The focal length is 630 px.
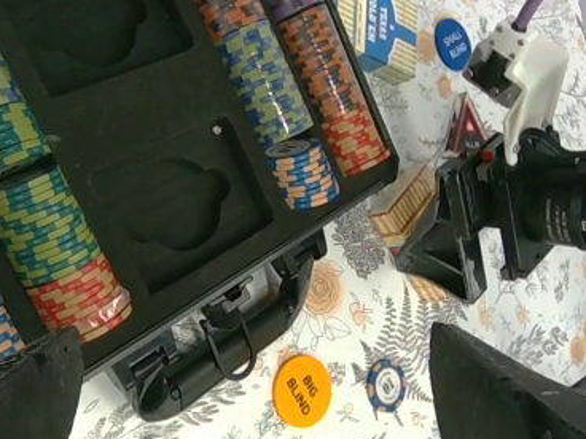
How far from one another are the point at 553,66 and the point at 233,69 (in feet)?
0.63

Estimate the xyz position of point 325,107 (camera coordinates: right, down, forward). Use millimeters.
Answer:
(20, -70, 396)

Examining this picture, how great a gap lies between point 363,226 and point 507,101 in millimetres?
145

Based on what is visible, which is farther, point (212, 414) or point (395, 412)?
point (395, 412)

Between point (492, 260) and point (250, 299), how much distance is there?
26.8cm

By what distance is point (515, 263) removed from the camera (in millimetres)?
415

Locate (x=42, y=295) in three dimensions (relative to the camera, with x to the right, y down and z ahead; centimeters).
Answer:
(-11.1, 3.3, 26.8)

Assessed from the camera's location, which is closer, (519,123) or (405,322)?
(519,123)

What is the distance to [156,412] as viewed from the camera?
0.33 metres

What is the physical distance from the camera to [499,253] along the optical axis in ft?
1.92

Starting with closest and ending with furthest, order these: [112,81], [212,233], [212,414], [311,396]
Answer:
1. [112,81]
2. [212,233]
3. [212,414]
4. [311,396]

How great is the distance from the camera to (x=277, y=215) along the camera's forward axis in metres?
0.36

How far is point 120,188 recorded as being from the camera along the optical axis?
318 millimetres

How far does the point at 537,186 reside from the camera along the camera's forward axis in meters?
0.40

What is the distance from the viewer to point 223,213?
14.08 inches

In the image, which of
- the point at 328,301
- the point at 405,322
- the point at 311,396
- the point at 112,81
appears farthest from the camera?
the point at 405,322

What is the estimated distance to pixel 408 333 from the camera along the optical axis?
0.50m

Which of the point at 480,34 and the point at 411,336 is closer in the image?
the point at 411,336

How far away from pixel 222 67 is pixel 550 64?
196 millimetres

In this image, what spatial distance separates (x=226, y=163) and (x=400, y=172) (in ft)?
0.65

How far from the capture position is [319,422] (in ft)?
1.41

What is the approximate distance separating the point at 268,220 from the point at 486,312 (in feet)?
0.94

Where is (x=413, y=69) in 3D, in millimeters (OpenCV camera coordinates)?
(96, -121, 516)
